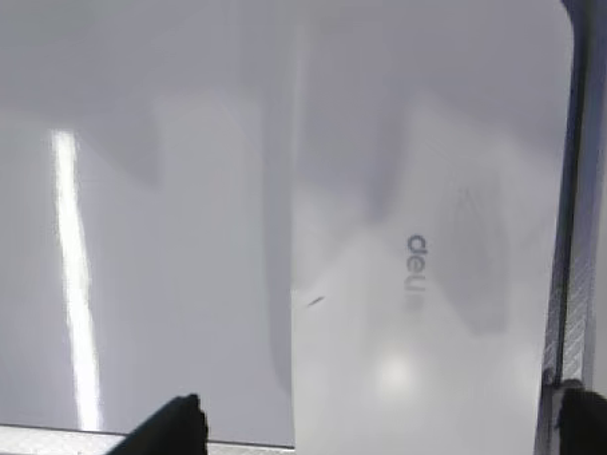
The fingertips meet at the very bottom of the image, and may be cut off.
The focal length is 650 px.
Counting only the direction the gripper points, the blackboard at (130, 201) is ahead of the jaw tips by 4 inches.
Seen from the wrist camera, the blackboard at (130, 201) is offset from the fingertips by 3 inches to the left.
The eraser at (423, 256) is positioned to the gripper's right.
